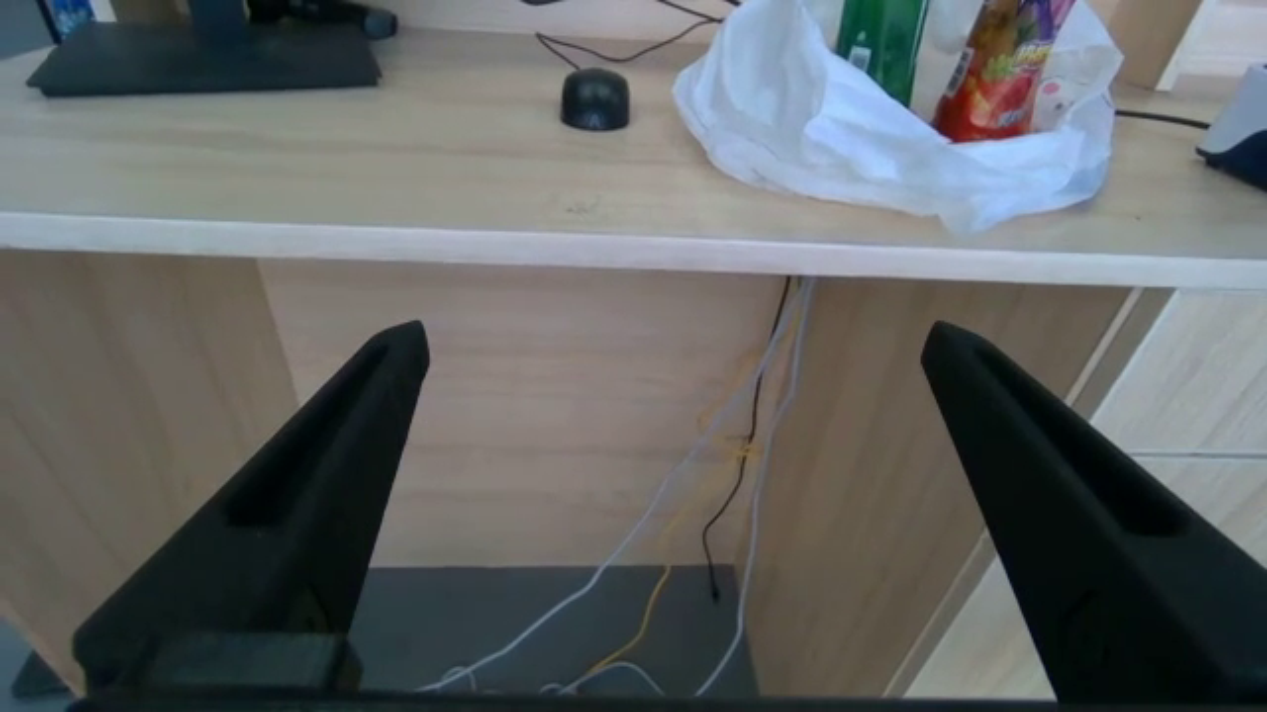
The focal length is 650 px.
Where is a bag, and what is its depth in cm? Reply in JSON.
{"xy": [773, 107], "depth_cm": 36.5}
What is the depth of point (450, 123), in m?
0.453
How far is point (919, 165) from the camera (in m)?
0.310
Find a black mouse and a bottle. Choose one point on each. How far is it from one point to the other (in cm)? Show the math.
Black mouse: pixel (596, 88), depth: about 45.9 cm
Bottle: pixel (891, 52), depth: about 44.1 cm
Gap in the image plane: about 20.6 cm
Depth gap = 45.9 - 44.1 = 1.8 cm
Total distance = sqrt(gap in the image plane^2 + depth gap^2) = sqrt(20.6^2 + 1.8^2) = 20.7 cm
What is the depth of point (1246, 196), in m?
0.437
